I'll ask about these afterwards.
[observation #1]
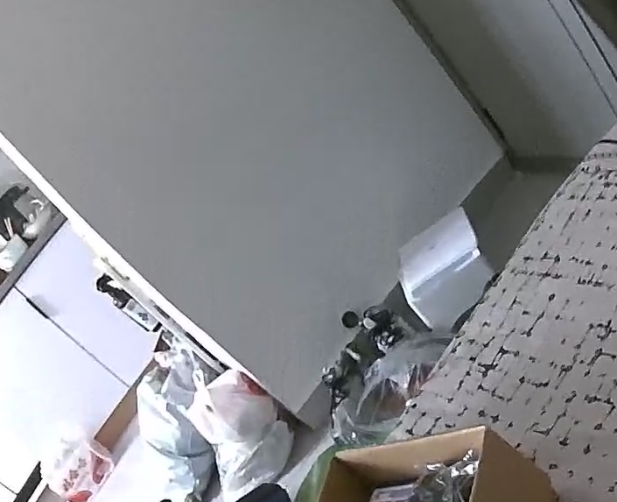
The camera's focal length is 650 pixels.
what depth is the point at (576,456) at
44 cm
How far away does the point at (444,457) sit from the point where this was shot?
43 cm
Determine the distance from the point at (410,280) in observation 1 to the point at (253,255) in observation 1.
37 cm
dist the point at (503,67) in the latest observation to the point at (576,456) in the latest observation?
128 cm
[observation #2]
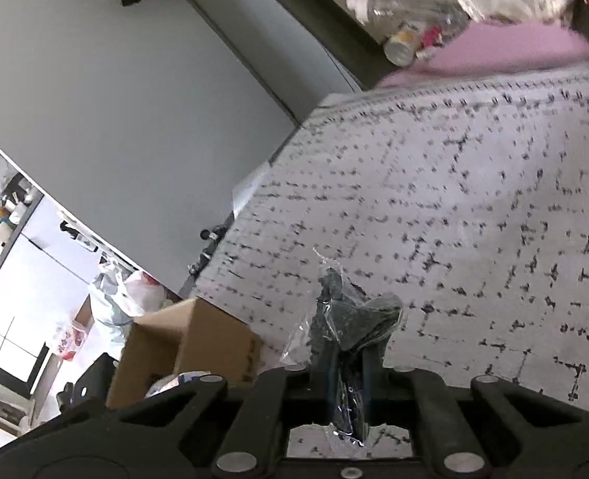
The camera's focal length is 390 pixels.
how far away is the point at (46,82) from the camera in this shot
109 cm
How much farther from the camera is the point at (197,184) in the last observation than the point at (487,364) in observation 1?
95 cm
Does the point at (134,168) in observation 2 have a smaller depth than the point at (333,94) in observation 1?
yes
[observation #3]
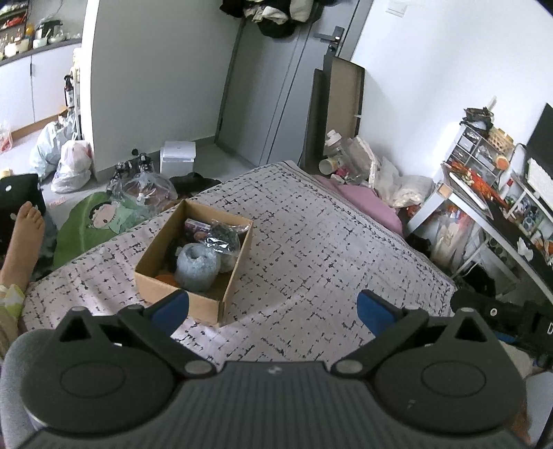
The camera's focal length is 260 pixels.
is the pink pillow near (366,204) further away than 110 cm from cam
no
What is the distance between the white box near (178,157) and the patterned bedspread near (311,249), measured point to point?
106 cm
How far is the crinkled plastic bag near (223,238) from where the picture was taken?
46 cm
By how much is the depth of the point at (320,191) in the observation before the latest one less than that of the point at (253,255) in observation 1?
101 cm
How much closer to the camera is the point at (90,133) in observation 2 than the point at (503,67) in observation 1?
30 cm
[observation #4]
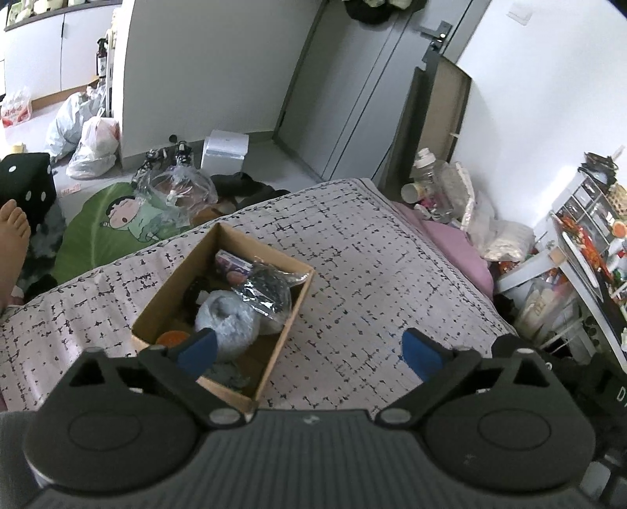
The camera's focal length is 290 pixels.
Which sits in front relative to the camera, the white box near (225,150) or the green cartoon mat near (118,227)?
the green cartoon mat
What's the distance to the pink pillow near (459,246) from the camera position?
71 cm
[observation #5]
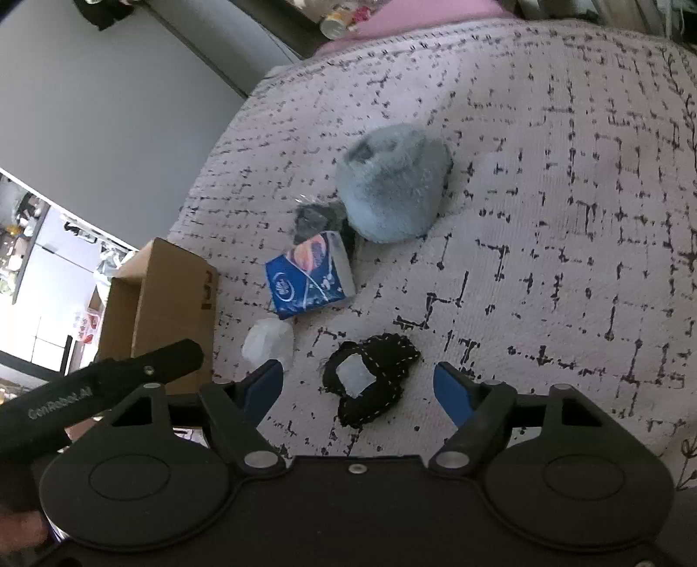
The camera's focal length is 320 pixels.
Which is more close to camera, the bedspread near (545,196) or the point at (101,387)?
the point at (101,387)
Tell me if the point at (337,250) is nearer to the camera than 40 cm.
yes
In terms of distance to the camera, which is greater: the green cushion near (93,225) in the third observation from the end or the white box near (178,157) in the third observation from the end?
the white box
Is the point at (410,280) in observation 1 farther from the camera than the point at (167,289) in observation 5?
yes
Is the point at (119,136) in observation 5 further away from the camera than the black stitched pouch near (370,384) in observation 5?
yes
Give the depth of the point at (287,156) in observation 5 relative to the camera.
38 cm
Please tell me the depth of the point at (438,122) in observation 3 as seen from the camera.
88 cm
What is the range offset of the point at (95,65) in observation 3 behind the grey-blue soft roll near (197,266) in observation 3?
38 cm
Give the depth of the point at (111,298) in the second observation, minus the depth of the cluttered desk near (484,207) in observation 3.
96 cm
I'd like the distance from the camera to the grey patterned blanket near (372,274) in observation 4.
55 cm
